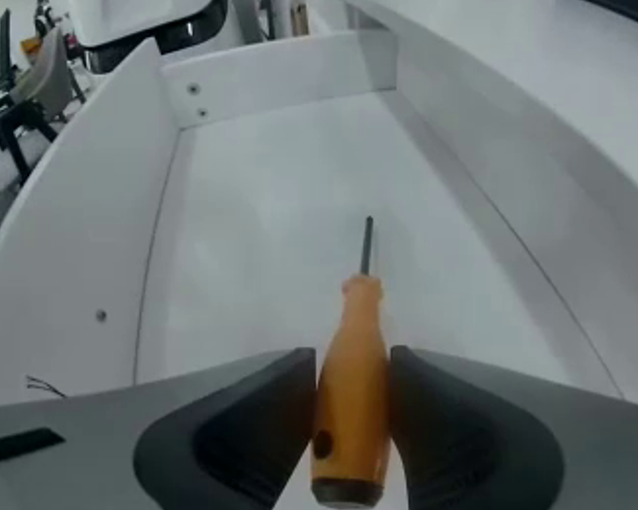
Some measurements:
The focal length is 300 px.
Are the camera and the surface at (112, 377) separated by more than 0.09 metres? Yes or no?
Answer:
yes
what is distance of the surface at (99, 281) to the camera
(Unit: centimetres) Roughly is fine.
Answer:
16 centimetres
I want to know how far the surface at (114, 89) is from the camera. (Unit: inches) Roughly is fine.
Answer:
8 inches
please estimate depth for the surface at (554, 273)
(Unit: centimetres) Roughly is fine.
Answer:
16 centimetres
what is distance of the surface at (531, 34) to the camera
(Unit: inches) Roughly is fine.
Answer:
5 inches
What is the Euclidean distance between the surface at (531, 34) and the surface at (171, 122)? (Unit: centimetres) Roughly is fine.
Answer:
36 centimetres
